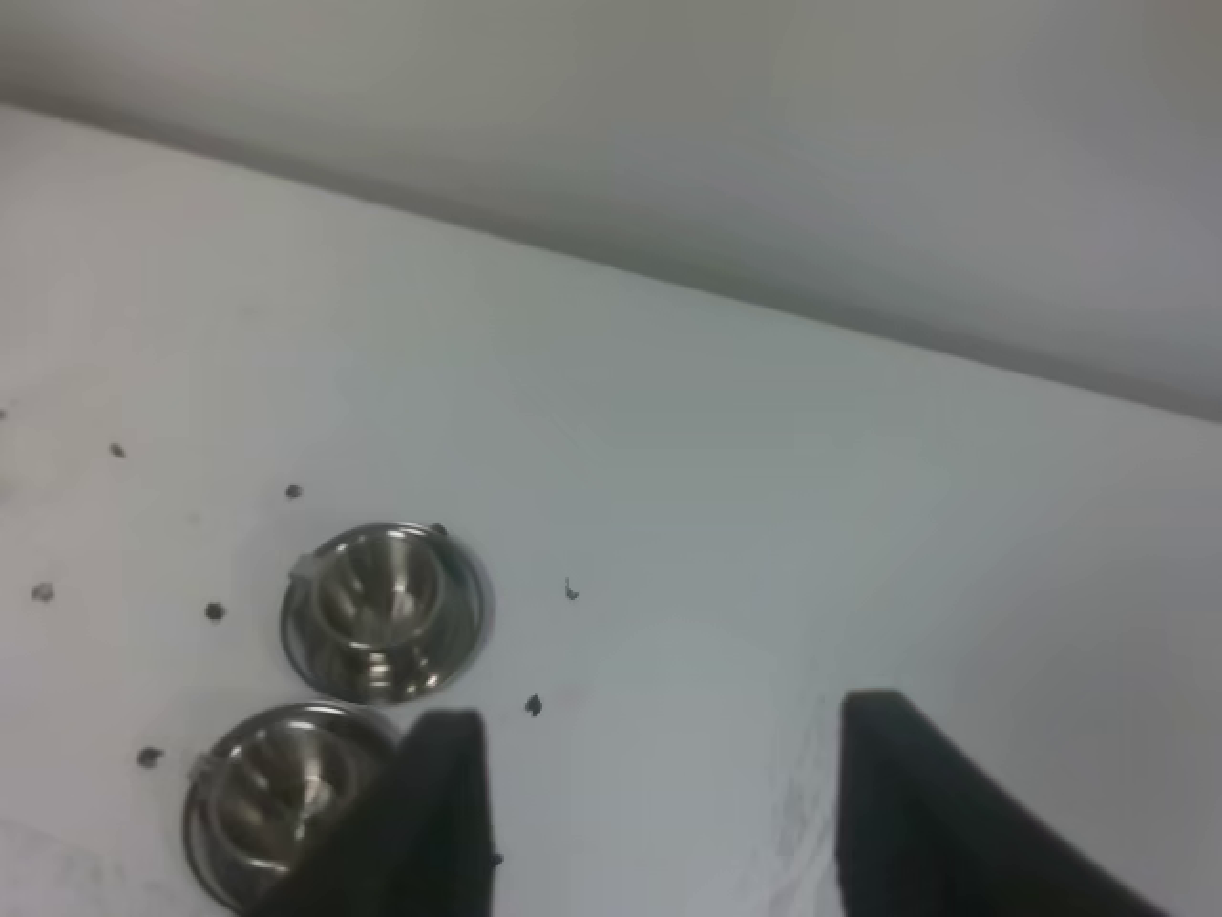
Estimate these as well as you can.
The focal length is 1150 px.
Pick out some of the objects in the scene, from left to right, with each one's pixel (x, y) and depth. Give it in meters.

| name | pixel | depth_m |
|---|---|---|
| stainless steel bowl | [281, 778] | 0.482 |
| stainless steel bowl | [392, 612] | 0.527 |

